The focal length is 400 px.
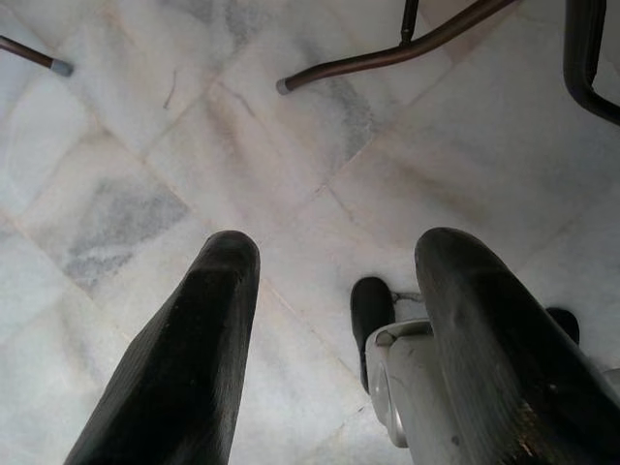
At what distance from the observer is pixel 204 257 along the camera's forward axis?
0.087 m

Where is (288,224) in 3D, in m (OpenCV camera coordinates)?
(-0.042, -0.012, 0.667)

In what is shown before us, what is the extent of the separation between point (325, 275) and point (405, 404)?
1.386 ft

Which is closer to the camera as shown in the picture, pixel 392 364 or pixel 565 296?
pixel 392 364

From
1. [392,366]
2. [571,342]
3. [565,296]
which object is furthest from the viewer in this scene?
[565,296]

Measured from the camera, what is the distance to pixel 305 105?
66.8 cm

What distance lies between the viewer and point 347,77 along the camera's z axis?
0.663 metres

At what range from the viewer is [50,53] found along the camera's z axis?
2.300 ft

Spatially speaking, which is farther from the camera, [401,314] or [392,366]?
[401,314]

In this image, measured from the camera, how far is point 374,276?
649 millimetres

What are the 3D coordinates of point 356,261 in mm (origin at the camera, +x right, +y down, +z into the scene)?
(73, 50, 662)

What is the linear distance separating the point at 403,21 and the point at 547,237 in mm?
410

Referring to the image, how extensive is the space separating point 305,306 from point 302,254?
88mm

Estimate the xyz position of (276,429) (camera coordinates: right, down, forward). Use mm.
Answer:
(-61, 332, 660)

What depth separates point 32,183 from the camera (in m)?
0.699

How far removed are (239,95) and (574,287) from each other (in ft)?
2.079

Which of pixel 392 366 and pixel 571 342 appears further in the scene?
pixel 392 366

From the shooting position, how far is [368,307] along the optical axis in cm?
60.9

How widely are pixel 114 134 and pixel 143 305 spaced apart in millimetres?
304

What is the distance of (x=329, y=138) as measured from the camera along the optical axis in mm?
663

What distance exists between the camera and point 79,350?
69.9cm

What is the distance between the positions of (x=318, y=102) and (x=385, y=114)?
0.376ft

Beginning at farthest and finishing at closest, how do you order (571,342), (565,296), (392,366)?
1. (565,296)
2. (392,366)
3. (571,342)
